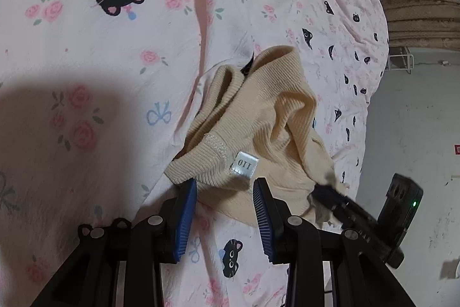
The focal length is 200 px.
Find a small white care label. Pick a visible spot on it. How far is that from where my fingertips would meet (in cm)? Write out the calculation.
Where the fingertips would meet: pixel (221, 185), depth ~ 13.1 cm
Small white care label: pixel (245, 163), depth ~ 12.8 cm
Ahead = object depth - fingertip depth = 12.8 - 13.1 = -0.3 cm
Right of the fingertips ~ 1.6 cm
Down from the fingertips ~ -1.5 cm
Distance = sqrt(ahead**2 + right**2 + down**2) = sqrt((-0.3)**2 + 1.6**2 + (-1.5)**2) = 2.2 cm
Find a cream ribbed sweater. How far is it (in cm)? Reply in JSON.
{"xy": [261, 115], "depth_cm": 13.0}
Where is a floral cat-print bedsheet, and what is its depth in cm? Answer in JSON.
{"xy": [101, 27], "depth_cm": 7.4}
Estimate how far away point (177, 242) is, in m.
0.070
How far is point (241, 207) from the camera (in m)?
0.133
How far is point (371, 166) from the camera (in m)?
1.136
